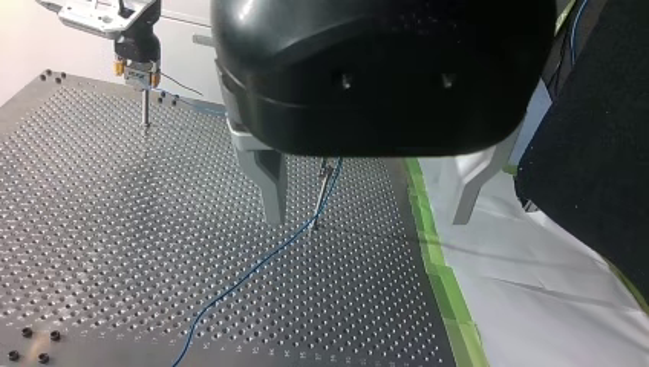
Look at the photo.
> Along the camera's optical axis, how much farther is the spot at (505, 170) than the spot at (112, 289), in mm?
Approx. 597 mm.
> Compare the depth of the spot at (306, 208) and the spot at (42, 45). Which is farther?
The spot at (42, 45).
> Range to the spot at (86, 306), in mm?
Approx. 571 mm.
